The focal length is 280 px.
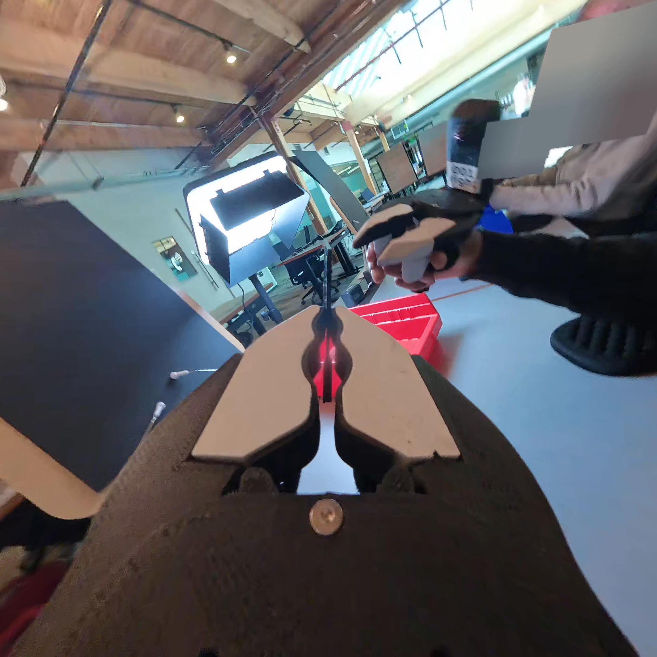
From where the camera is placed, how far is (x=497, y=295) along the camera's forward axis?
0.608 meters

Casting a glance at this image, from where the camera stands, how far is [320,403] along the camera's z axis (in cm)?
57.8

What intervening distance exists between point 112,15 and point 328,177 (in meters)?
3.326

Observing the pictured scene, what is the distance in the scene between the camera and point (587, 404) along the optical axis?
32.2cm

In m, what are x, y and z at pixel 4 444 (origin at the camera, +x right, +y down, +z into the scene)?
(-0.379, 0.136, 0.323)

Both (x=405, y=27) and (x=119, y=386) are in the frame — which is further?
(x=405, y=27)

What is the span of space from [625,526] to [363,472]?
0.305 metres

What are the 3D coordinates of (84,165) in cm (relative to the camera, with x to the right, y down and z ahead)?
(-357.4, -238.7, 403.5)

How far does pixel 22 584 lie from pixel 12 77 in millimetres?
4148

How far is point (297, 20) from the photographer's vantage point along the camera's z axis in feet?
12.594

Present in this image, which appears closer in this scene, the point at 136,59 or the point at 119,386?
the point at 119,386

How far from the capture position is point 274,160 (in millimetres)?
539

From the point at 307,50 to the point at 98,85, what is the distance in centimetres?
289.9

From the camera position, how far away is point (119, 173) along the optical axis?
4404 mm

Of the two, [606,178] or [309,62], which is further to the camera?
[309,62]

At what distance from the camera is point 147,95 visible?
12.328 ft

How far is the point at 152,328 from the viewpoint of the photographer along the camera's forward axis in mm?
481

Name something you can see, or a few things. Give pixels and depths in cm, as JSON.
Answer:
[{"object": "grey table", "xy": [533, 426], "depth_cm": 33.0}, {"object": "black board", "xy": [89, 320], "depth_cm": 43.4}, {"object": "red bin", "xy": [409, 320], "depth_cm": 59.2}]
